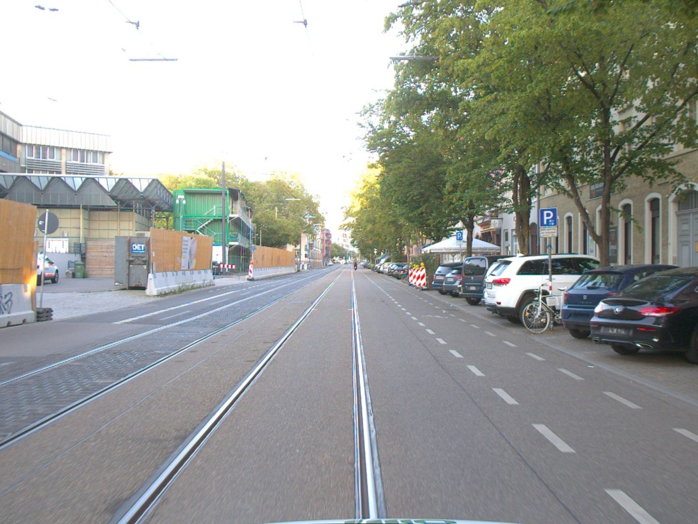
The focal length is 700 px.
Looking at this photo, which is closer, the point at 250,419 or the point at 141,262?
the point at 250,419

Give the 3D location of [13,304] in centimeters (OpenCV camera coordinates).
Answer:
(-852, 102, 1809)

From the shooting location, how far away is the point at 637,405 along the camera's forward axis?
785 cm

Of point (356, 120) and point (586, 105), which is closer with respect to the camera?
point (586, 105)

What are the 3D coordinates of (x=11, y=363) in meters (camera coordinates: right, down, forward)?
(-5.21, 1.49, 11.02)

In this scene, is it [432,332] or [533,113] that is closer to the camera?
[432,332]

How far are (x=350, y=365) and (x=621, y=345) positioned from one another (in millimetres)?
4983

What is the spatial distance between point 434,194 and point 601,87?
3014 cm

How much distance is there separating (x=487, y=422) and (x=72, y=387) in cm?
501

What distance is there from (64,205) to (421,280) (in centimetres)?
4198

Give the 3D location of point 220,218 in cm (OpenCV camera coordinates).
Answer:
(-1360, -437, 7484)

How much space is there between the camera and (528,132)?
671 inches

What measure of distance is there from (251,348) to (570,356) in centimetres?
564

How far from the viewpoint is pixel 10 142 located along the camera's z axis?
77726mm

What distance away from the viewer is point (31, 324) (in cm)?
1881

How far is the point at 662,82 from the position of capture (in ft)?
44.7

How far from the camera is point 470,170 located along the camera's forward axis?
2602 cm

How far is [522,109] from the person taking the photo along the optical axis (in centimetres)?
1652

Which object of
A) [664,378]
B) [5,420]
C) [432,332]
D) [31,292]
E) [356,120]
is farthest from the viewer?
[356,120]

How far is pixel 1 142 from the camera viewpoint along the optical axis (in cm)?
7451

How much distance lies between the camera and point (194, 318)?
1947 cm

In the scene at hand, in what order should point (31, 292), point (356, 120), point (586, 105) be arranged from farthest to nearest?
1. point (356, 120)
2. point (31, 292)
3. point (586, 105)

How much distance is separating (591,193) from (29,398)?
27.4m
